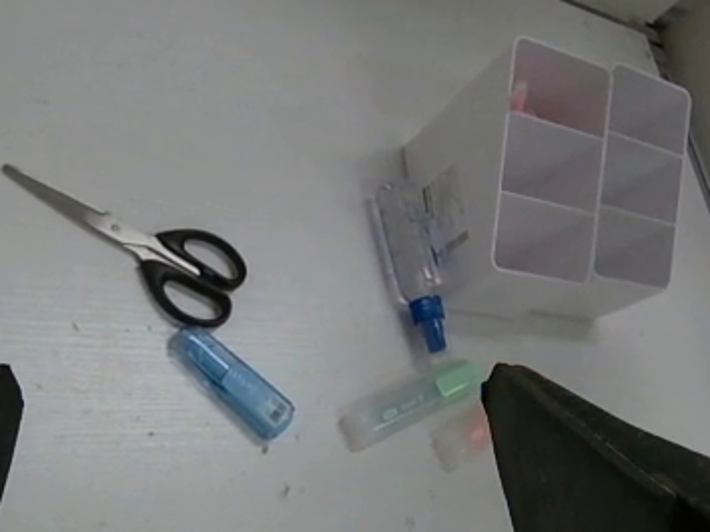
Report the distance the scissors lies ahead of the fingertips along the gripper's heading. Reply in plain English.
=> The scissors lies ahead of the gripper tips, along the gripper axis, by 9.1 inches.
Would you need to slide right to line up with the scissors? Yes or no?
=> no
